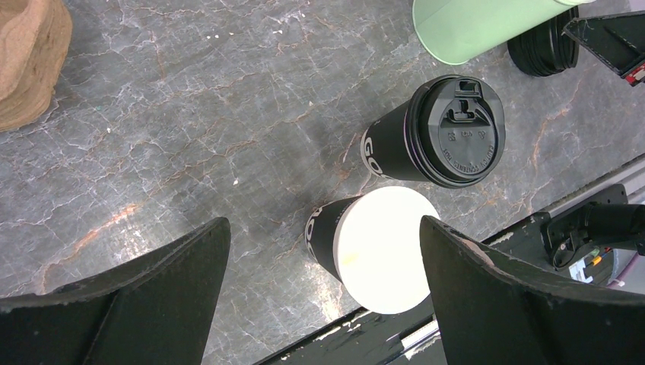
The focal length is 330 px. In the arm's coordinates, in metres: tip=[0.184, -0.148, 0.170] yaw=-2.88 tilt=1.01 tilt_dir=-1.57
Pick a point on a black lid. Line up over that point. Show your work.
Black lid: pixel (462, 134)
Spot straight below the gripper: (258, 217)
Gap right in the image ≈ 0.132 m
Gap up in the image ≈ 0.062 m
Image right, in the arm's axes = (cos(yaw), sin(yaw)) = (cos(-2.88), sin(-2.88)) = (-0.966, -0.259)
Image up, in the arm's axes = (-sin(yaw), cos(yaw)) = (0.259, -0.966)
Move = gap right · image right + gap up · image up = 0.132 · (-0.966, -0.259) + 0.062 · (0.259, -0.966) = (-0.111, -0.094) m
Target = tip + move = (0.184, -0.148) + (-0.111, -0.094) = (0.073, -0.242) m
Length of the move = √((-0.111)² + (-0.094)²) = 0.145 m
Lined up before the move (within 0.02 m)? 0.145 ≥ 0.02, so no
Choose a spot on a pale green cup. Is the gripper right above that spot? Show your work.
Pale green cup: pixel (462, 26)
Spot straight below the gripper: (258, 217)
Gap right in the image ≈ 0.197 m
Gap up in the image ≈ 0.192 m
Image right, in the arm's axes = (cos(yaw), sin(yaw)) = (cos(-2.88), sin(-2.88)) = (-0.966, -0.259)
Image up, in the arm's axes = (-sin(yaw), cos(yaw)) = (0.259, -0.966)
Move = gap right · image right + gap up · image up = 0.197 · (-0.966, -0.259) + 0.192 · (0.259, -0.966) = (-0.141, -0.236) m
Target = tip + move = (0.184, -0.148) + (-0.141, -0.236) = (0.043, -0.384) m
Length of the move = √((-0.141)² + (-0.236)²) = 0.275 m
Lined up (within 0.02 m)? 0.275 ≥ 0.02, so no
